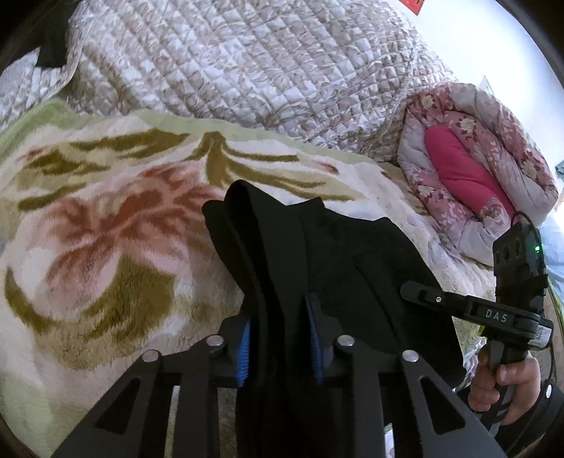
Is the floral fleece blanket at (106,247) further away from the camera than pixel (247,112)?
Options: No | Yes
No

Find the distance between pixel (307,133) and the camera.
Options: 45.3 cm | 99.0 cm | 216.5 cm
45.3 cm

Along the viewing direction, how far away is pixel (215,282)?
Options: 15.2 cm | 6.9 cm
15.2 cm

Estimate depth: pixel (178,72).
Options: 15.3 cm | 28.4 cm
28.4 cm

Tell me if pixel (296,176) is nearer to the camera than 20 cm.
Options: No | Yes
No

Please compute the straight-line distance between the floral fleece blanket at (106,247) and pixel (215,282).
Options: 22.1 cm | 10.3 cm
10.3 cm

